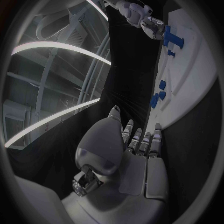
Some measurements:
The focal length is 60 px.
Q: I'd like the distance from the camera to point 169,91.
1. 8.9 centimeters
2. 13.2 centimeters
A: 1
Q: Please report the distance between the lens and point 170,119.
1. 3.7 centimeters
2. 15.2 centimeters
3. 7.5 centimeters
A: 3
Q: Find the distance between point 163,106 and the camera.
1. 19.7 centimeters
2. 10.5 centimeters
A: 2
